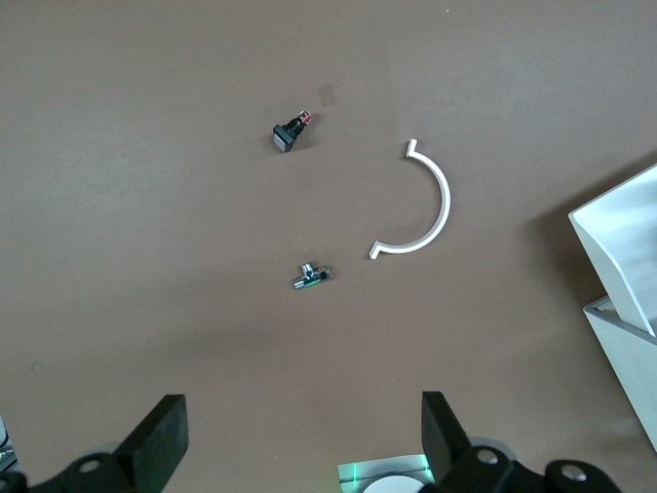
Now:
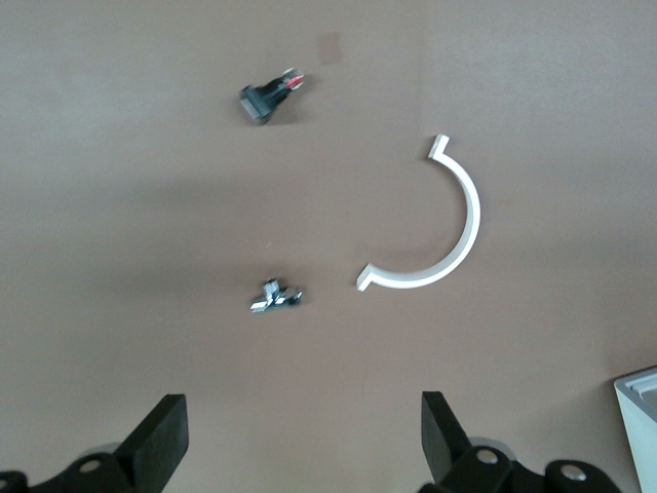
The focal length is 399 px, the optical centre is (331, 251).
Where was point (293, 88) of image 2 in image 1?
[306, 123]
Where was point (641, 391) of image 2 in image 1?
[602, 309]
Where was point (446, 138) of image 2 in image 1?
[414, 140]
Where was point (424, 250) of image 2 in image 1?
[415, 224]
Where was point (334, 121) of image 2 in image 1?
[336, 142]
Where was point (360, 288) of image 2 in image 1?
[372, 257]
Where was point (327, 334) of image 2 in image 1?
[354, 300]
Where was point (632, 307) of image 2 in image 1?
[582, 246]
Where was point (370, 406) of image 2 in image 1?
[395, 357]
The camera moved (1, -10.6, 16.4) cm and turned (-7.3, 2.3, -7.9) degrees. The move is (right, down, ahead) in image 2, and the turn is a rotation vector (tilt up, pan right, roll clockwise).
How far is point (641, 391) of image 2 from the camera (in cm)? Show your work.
Match in image 1: (602, 309)
Lens distortion: small
With the camera's turn undone = (602, 309) rotated by (7.3, -2.3, 7.9) degrees = (569, 291)
Parallax in y = 291 − 391 = -100 px
Pixels from centre = 291 − 251 = 40 px
Depth = (focal length × move down − pixels from centre × move ahead) ÷ parallax = (399 × (-10.6) − 40 × 16.4) ÷ (-100) = (-4229.4 − 656) ÷ (-100) = -4885.4 ÷ (-100) = 48.9 cm
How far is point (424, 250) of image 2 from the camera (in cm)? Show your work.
Match in image 1: (415, 224)
Lens distortion: small
With the camera's turn undone = (415, 224) rotated by (7.3, -2.3, 7.9) degrees = (406, 184)
Parallax in y = 184 − 250 = -66 px
Pixels from centre = 184 − 251 = -67 px
Depth = (focal length × move down − pixels from centre × move ahead) ÷ parallax = (399 × (-10.6) − (-67) × 16.4) ÷ (-66) = (-4229.4 − (-1098.8)) ÷ (-66) = -3130.6 ÷ (-66) = 47.4 cm
